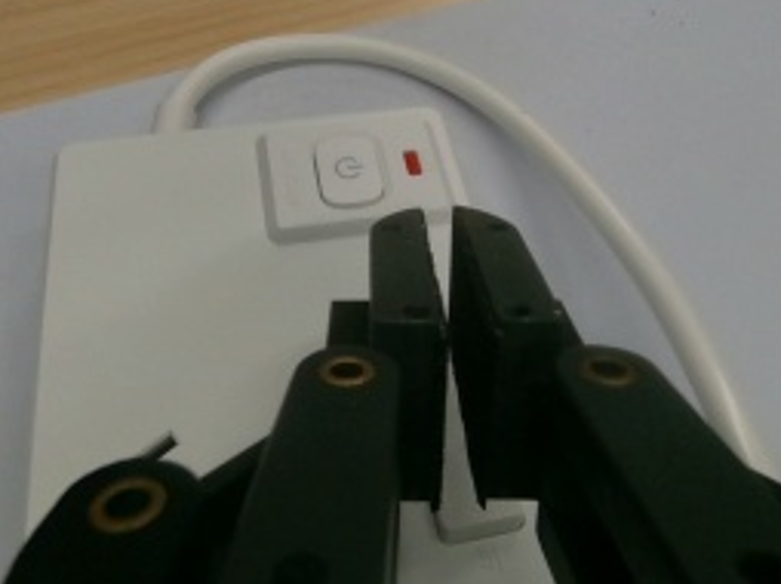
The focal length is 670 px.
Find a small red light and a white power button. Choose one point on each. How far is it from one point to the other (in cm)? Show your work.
Small red light: pixel (413, 164), depth: about 14.3 cm
White power button: pixel (339, 173), depth: about 14.0 cm
Gap across the image: about 1.6 cm
Depth gap = 14.3 - 14.0 = 0.3 cm
Straight-line distance = sqrt(gap across the image^2 + depth gap^2) = sqrt(1.6^2 + 0.3^2) = 1.6 cm
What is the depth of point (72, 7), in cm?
23.6
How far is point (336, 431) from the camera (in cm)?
6.2
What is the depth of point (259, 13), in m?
0.24
